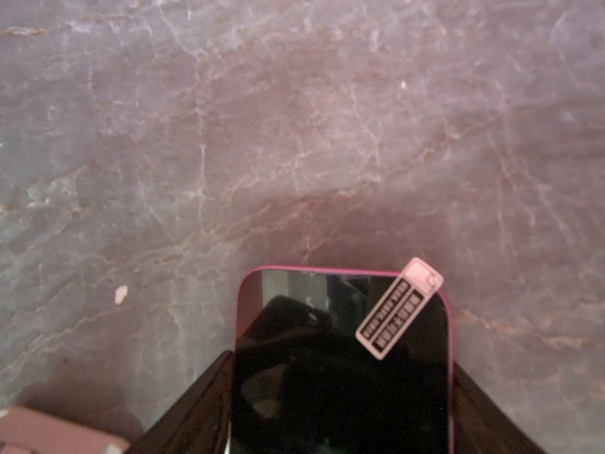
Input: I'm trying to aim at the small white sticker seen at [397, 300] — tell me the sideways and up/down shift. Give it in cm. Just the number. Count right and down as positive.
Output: (2.1, -3.3)
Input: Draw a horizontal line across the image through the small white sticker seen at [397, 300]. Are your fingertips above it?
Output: no
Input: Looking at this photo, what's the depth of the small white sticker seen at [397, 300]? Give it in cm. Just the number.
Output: 7.9
